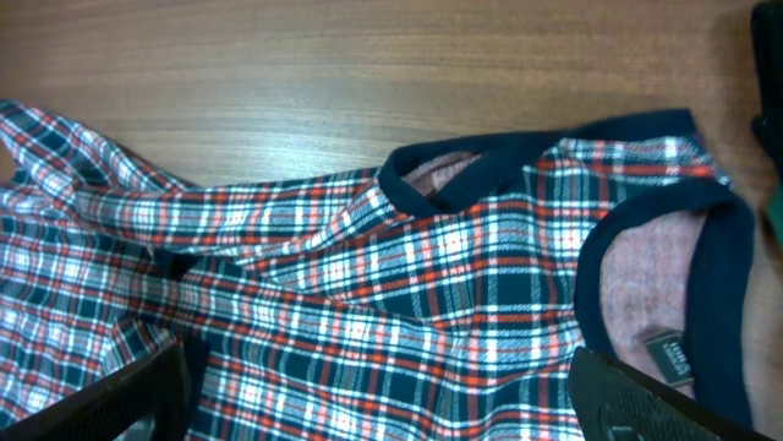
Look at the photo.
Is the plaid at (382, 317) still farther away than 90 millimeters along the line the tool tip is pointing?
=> yes
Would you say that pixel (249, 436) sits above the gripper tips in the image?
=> no
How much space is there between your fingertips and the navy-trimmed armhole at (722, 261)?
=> roughly 237 millimeters
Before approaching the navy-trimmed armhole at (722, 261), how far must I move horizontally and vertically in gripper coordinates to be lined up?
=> right: 194 millimeters and down: 46 millimeters
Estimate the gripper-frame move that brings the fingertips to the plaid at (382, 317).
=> left: 5 millimeters, down: 125 millimeters and forward: 175 millimeters
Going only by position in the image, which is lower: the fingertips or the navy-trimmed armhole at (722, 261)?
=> the fingertips
